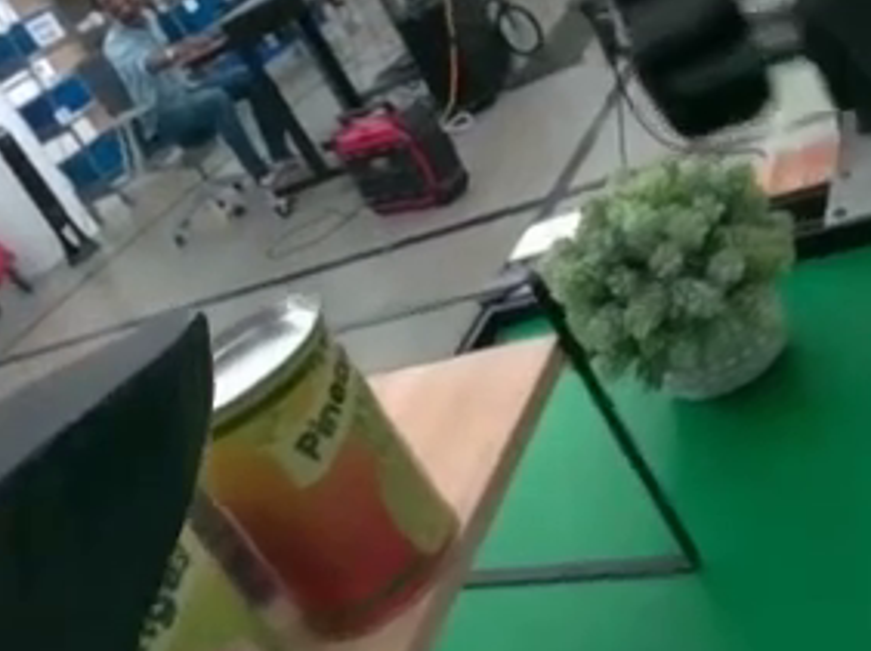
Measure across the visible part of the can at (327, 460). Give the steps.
Physical span: about 5.8 cm
Edge pixels: (235, 521), (387, 421)
Span in pixels = sqrt((387 - 235)^2 + (521 - 421)^2) = 182 px
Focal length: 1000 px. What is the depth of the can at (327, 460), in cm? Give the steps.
Depth = focal length * physical span / span in pixels = 1000 * 5.8 / 182 = 31.9 cm
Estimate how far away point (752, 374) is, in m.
0.583
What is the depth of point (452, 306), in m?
3.025
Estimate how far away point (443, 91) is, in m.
4.840
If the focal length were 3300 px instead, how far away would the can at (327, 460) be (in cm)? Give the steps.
Depth = focal length * physical span / span in pixels = 3300 * 5.8 / 182 = 105.2 cm
